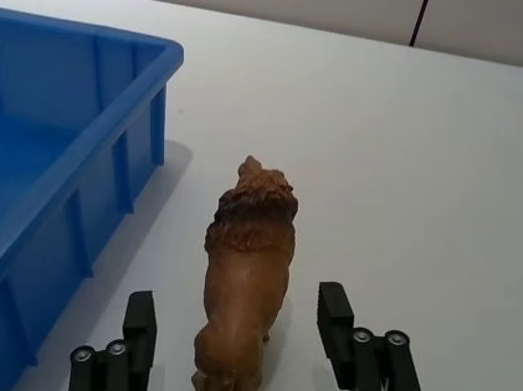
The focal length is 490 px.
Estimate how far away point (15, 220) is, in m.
0.152
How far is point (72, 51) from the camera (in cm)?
28.2
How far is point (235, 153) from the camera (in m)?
0.323
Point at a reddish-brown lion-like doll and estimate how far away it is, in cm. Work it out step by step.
Pixel: (250, 252)
Edge pixels: (205, 278), (285, 289)
Size in pixels = √((285 − 205)² + (289 − 278)²) = 81 px
Actual size ≈ 2.9 cm
Distance = focal length × actual size ÷ size in pixels = 490 × 2.9 ÷ 81 = 17.5 cm
